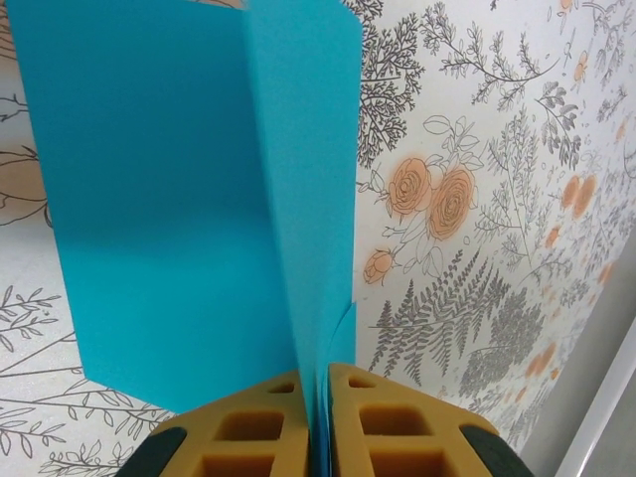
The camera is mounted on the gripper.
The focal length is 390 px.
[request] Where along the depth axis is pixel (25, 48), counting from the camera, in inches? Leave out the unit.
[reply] 3.1
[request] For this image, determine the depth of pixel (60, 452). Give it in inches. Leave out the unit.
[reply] 4.6
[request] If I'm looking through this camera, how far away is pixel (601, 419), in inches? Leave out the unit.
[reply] 22.5
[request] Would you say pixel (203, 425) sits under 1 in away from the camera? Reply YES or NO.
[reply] NO
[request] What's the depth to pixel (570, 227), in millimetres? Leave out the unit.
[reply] 349
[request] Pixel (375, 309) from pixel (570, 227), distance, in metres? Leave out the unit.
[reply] 0.257
